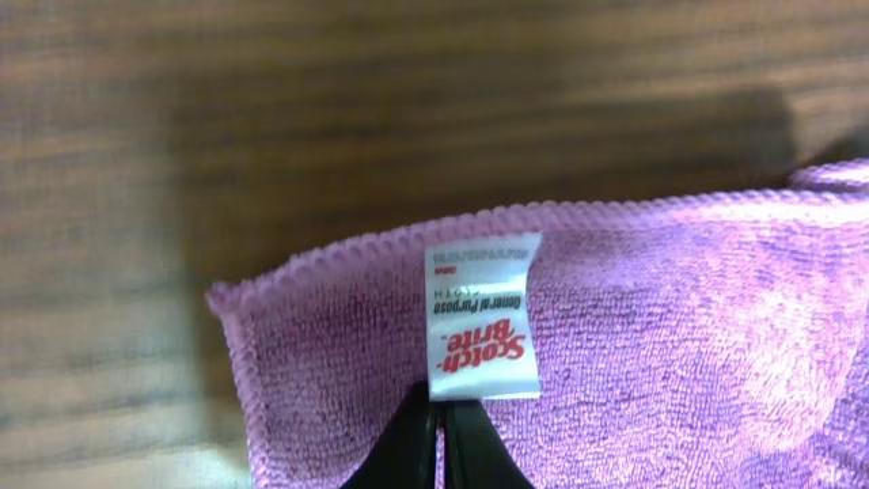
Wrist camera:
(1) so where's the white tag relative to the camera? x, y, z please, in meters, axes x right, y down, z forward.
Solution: (0.008, 0.019, 0.084)
